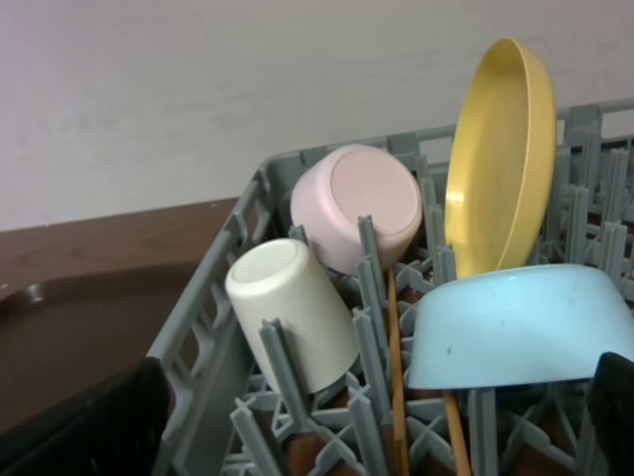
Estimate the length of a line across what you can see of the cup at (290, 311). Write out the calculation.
Actual size: about 10.2 cm
Endpoints: (257, 246), (328, 386)
Size in pixels = sqrt((328 - 257)^2 + (386 - 246)^2) = 157 px
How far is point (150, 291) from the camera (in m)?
0.457
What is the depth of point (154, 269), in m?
0.484
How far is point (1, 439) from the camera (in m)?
0.060
